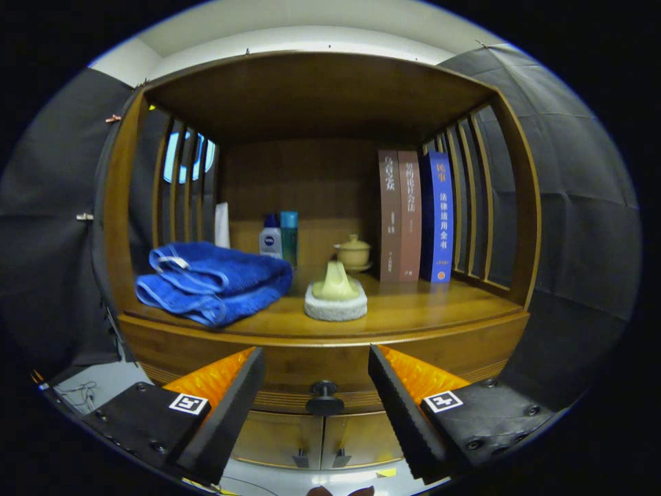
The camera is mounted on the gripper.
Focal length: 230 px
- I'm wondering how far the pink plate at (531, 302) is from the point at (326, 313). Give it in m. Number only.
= no pink plate in this image
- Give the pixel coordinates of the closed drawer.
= (313, 365)
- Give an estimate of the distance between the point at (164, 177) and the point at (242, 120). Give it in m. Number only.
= 0.201
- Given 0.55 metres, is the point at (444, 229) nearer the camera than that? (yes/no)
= yes
